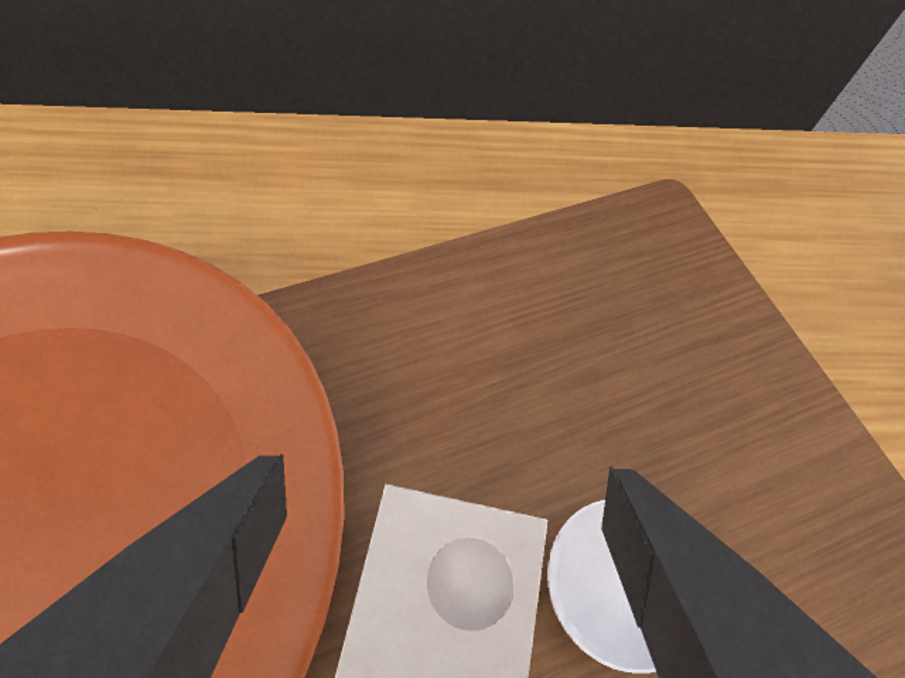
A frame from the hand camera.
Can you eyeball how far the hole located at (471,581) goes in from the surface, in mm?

4

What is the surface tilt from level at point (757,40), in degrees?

90

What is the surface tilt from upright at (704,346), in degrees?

90

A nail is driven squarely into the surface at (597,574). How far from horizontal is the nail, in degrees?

90

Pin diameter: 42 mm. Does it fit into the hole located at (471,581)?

Nope.

